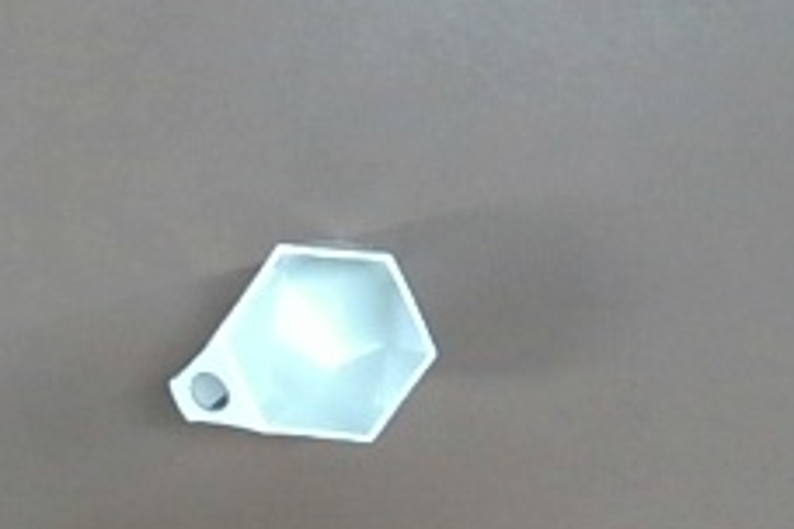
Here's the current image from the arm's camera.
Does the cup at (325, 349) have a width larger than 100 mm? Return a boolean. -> False
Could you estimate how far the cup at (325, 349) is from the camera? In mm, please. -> 610
